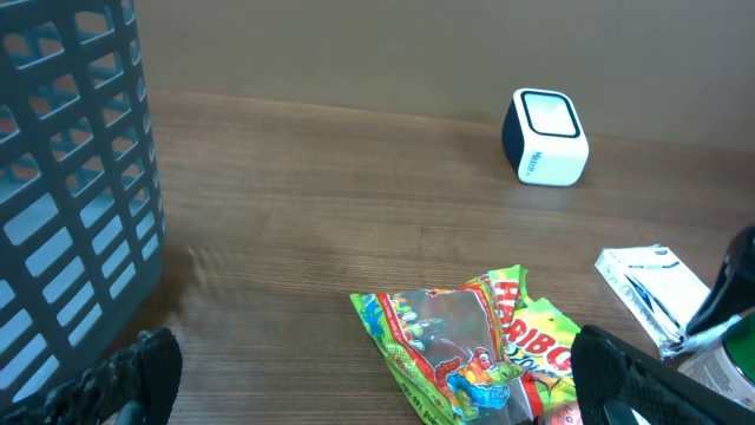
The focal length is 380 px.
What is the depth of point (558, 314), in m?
0.314
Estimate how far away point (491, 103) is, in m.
0.624
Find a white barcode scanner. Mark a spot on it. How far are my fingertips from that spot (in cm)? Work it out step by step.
Where the fingertips would meet: pixel (375, 349), depth ≈ 9.5 cm
White barcode scanner: pixel (546, 148), depth ≈ 48.3 cm
Forward = object depth - fingertip depth = 48.3 - 9.5 = 38.8 cm
Right of the fingertips ≈ 21.3 cm
Down from the fingertips ≈ -11.7 cm
Total distance = √(forward² + right² + down²) = √(38.8² + 21.3² + (-11.7)²) = 45.8 cm
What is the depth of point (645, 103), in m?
0.620
